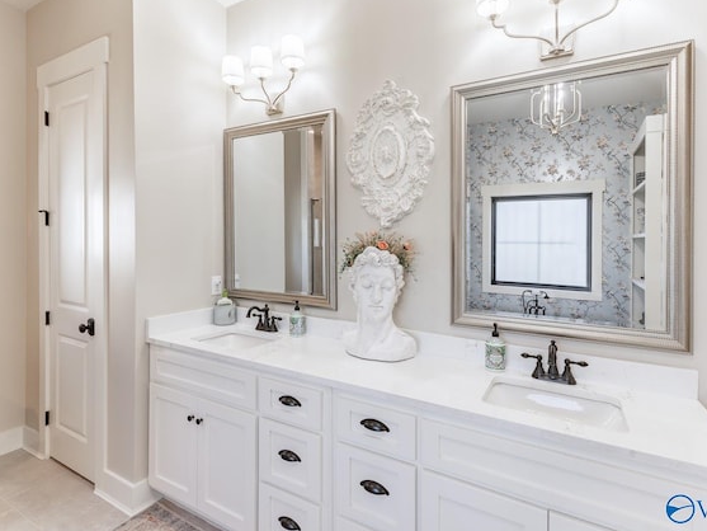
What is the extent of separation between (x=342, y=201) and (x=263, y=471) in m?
1.33

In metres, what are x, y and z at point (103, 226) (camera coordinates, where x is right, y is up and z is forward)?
(-1.38, 0.22, 2.28)

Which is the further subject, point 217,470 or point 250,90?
point 250,90

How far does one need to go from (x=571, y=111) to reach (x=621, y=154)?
251 millimetres

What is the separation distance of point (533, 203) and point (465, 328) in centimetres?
61

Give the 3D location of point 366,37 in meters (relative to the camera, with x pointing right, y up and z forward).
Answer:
(0.07, 1.16, 2.02)

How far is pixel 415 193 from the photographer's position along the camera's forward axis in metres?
1.88

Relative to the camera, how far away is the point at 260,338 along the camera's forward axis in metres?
2.30

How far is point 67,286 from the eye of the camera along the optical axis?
254 cm

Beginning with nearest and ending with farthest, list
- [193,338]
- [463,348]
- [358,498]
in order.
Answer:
[358,498]
[463,348]
[193,338]

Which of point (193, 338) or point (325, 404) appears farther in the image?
point (193, 338)

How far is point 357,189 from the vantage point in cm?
208

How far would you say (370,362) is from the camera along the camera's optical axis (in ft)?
5.78

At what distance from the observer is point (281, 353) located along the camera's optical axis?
6.16ft

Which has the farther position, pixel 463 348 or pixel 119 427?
pixel 119 427

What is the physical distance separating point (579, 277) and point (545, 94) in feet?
2.45

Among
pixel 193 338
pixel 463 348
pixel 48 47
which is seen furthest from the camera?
pixel 48 47

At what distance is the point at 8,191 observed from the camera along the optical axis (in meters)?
2.77

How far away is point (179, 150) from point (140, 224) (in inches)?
19.5

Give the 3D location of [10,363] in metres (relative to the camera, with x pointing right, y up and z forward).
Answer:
(-2.32, -0.67, 2.83)

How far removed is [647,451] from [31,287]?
350 centimetres

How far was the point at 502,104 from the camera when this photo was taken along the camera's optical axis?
166cm

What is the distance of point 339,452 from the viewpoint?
4.98 ft
